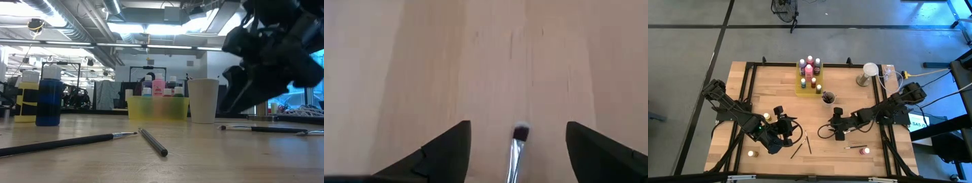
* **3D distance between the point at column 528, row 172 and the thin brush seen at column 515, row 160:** 1 centimeter
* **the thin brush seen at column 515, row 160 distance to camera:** 13 centimeters
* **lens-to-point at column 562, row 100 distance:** 15 centimeters
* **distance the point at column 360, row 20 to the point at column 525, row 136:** 15 centimeters
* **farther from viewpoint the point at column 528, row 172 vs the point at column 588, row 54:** the point at column 588, row 54
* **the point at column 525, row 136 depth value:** 14 centimeters
